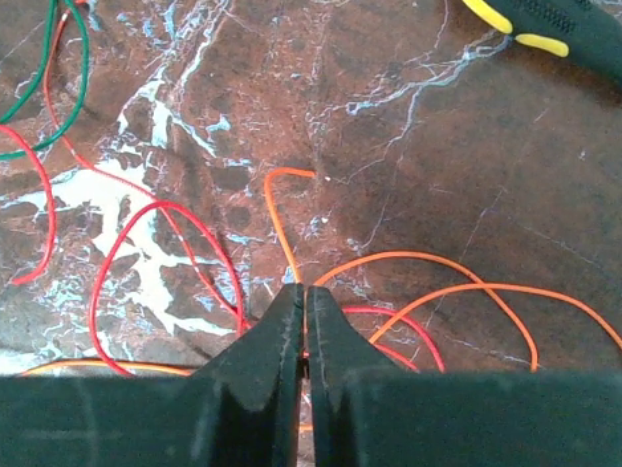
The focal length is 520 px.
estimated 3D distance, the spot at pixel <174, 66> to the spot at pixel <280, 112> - 4.4 cm
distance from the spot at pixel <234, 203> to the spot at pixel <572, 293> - 13.2 cm
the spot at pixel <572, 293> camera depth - 19.4 cm
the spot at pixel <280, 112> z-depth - 19.6 cm
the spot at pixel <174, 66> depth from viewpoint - 19.7 cm
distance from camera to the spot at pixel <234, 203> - 19.8 cm
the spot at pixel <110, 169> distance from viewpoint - 19.9 cm
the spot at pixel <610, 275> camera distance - 19.4 cm
